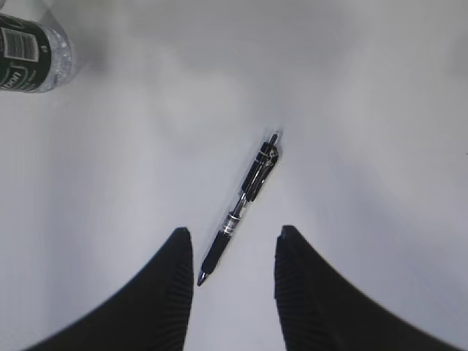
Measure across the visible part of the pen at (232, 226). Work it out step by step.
Real size ~ 14.4 cm
Endpoints: (206, 279), (278, 134)
Apparent size = sqrt((278 - 206)**2 + (279 - 134)**2) = 162 px
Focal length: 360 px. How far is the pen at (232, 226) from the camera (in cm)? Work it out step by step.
Distance = focal length * real size / apparent size = 360 * 14.4 / 162 = 32.0 cm
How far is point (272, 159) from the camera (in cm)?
28.2
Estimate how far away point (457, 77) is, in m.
0.245
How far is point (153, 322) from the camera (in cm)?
6.9
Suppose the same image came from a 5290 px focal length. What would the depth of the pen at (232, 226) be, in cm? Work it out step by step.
Distance = focal length * real size / apparent size = 5290 * 14.4 / 162 = 470.2 cm
